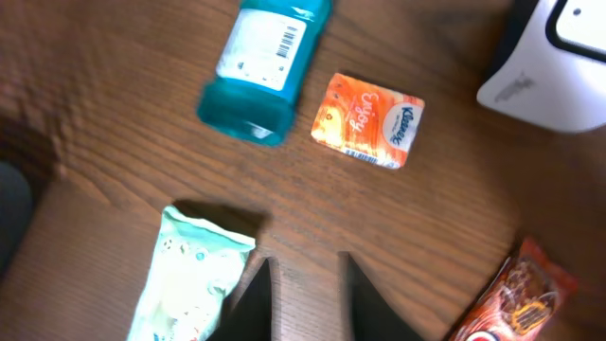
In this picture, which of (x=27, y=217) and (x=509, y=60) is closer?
(x=509, y=60)

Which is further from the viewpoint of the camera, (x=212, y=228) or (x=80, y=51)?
(x=80, y=51)

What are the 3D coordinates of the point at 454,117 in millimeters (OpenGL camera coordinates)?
(130, 43, -259)

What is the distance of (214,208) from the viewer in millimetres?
261

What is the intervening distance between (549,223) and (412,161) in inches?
4.68

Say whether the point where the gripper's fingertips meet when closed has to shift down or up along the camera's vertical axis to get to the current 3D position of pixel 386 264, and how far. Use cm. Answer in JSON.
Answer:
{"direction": "down", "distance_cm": 4.3}

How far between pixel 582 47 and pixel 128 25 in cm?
35.7

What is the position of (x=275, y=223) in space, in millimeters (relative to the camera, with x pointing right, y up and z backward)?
(-21, -45, -257)

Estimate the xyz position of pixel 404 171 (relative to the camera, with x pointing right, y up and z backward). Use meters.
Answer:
(0.087, -0.002, -0.256)

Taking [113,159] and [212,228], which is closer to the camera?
[212,228]

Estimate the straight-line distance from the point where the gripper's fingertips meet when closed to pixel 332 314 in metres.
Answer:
0.174

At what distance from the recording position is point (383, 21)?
0.272 m

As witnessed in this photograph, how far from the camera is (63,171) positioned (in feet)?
0.895

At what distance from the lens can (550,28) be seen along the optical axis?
0.635 ft

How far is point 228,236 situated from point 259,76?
12.3 cm

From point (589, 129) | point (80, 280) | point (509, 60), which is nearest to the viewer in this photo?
point (509, 60)

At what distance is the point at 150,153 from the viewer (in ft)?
0.886

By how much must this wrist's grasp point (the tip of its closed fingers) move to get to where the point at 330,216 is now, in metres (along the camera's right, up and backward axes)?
(0.026, -0.004, -0.160)

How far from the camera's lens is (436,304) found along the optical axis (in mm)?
243

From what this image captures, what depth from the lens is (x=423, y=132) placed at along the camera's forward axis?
259 millimetres

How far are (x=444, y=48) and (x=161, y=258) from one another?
0.290 meters

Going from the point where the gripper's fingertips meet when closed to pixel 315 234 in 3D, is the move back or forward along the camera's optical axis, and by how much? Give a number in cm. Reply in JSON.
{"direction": "forward", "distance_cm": 15.9}

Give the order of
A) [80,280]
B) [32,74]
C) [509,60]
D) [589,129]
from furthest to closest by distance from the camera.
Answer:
1. [32,74]
2. [80,280]
3. [589,129]
4. [509,60]

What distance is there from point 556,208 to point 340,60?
0.707ft

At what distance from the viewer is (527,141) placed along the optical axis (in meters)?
0.253

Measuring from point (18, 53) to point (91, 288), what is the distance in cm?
23.1

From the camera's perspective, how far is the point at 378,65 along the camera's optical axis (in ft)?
0.878
